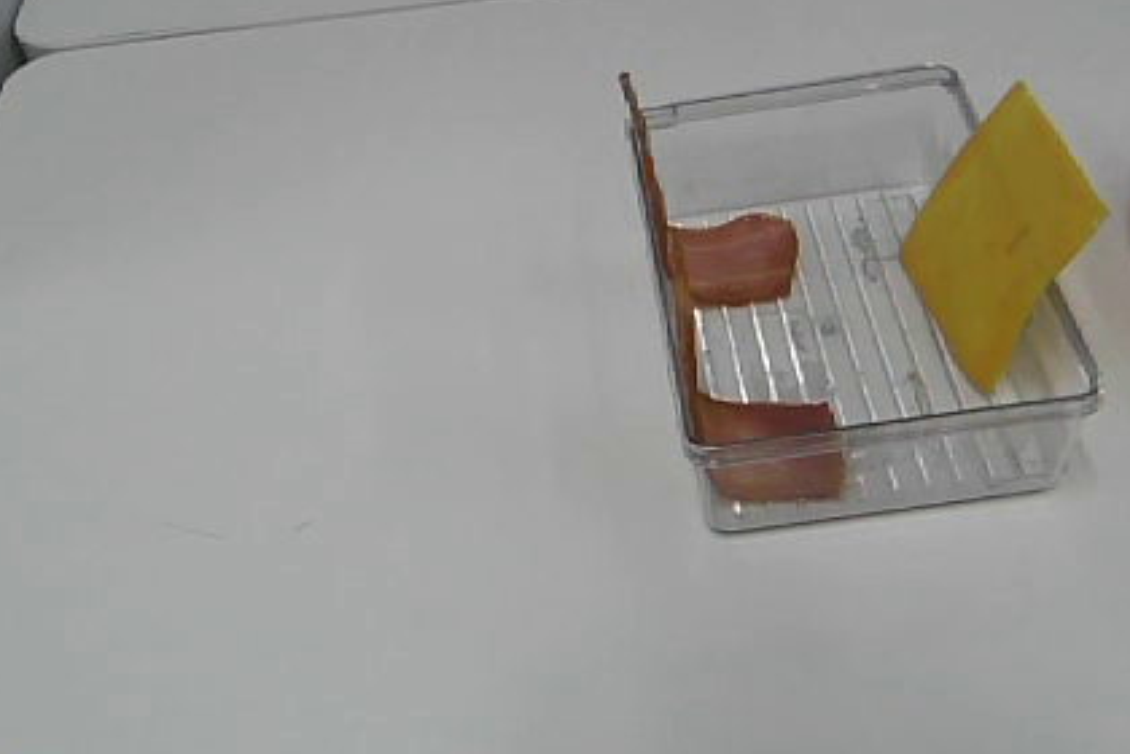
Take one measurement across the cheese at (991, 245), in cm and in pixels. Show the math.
Physical span: about 8.0 cm
Edges: (940, 329), (1061, 135)
Apparent span = sqrt((1061 - 940)^2 + (329 - 135)^2) = 229 px
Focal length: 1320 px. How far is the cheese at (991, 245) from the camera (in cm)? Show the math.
Distance = focal length * physical span / apparent span = 1320 * 8.0 / 229 = 46.1 cm
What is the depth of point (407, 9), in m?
0.696
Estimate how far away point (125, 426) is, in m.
0.514
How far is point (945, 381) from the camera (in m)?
0.490
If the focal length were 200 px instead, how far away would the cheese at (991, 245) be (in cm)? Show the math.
Distance = focal length * physical span / apparent span = 200 * 8.0 / 229 = 7.0 cm
